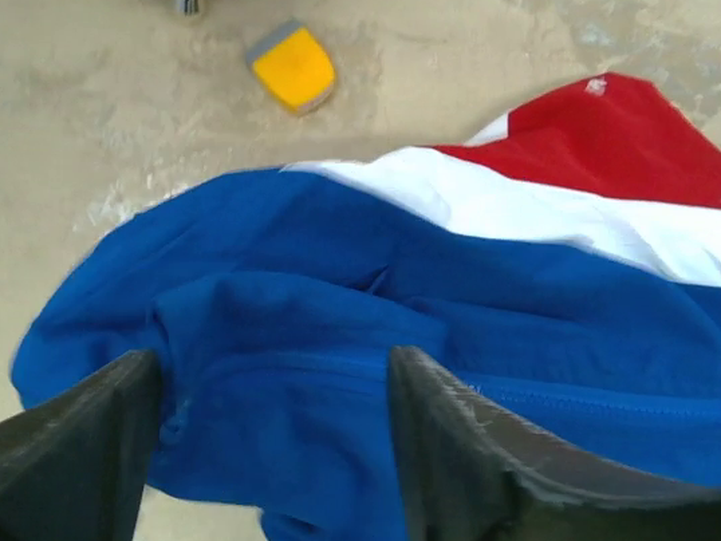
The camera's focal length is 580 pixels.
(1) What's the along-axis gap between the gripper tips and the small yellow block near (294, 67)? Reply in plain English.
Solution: The axial distance from the jaws to the small yellow block near (294, 67) is 25.4 centimeters.
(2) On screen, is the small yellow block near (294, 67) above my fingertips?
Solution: Yes.
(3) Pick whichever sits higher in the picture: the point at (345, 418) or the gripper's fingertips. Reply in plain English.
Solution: The gripper's fingertips are higher in the picture.
